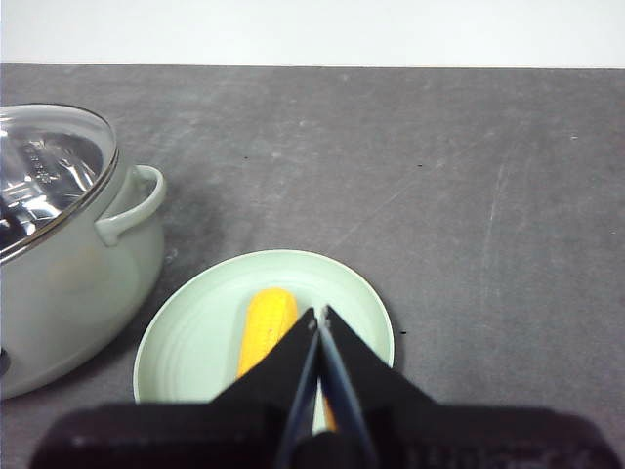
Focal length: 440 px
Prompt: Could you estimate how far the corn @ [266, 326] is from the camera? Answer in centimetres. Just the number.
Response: 33.8

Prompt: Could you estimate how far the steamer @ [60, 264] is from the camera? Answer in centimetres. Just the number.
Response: 29.5

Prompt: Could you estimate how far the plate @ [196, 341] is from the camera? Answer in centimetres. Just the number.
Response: 37.4

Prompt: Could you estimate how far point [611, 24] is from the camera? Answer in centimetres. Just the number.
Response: 64.9

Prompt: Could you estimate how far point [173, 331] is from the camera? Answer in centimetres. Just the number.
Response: 37.2

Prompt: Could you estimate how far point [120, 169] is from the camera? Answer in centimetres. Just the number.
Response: 34.7

